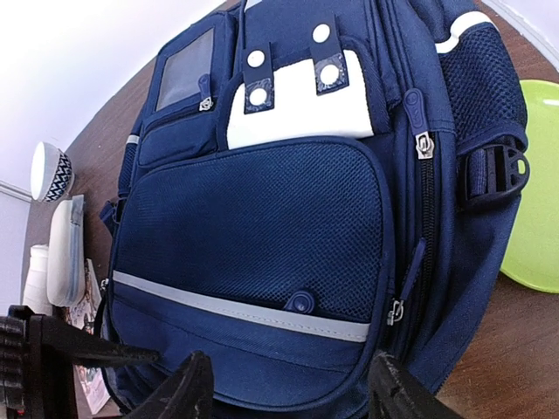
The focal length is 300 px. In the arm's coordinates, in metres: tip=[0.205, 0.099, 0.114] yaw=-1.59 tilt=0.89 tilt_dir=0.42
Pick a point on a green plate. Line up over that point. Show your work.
Green plate: at (534, 187)
Where the gripper would land: (334, 351)
Gap right in the image ≈ 0.133 m
Gap up in the image ≈ 0.083 m
Image right, in the arm's axes = (cos(yaw), sin(yaw)) = (cos(-1.59), sin(-1.59)) = (-0.019, -1.000)
Image up, in the arm's axes = (-sin(yaw), cos(yaw)) = (1.000, -0.019)
Move = gap right * image right + gap up * image up = 0.133 * (-0.019, -1.000) + 0.083 * (1.000, -0.019) = (0.080, -0.135) m
New position = tip + move = (0.205, 0.099) + (0.080, -0.135) = (0.285, -0.036) m
Distance to move = sqrt(0.080^2 + (-0.135)^2) = 0.157 m
Lined up before the move (within 0.02 m)? 0.157 >= 0.02, so no
